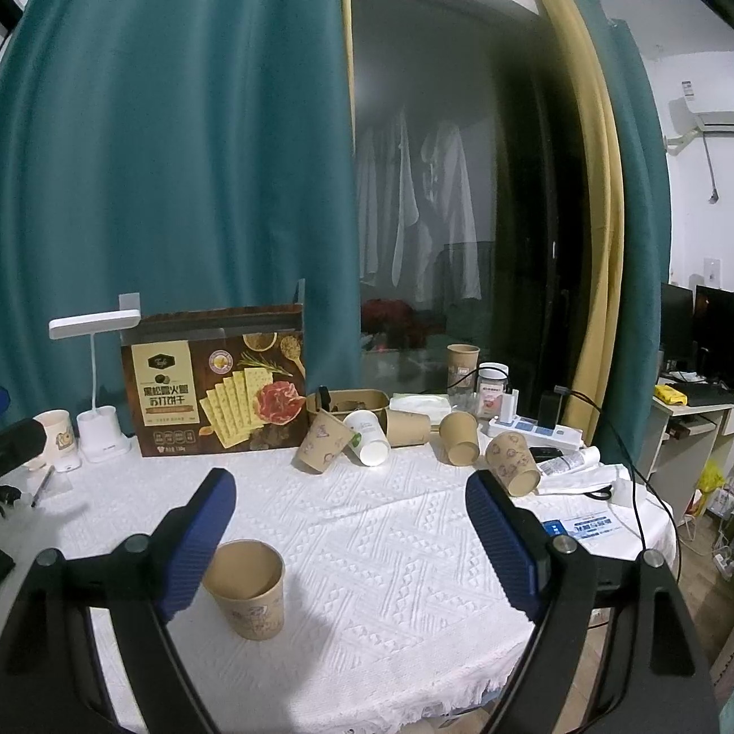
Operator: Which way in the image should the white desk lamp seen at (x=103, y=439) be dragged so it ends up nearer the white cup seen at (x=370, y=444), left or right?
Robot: right
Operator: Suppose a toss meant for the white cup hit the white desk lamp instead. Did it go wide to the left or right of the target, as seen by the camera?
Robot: left
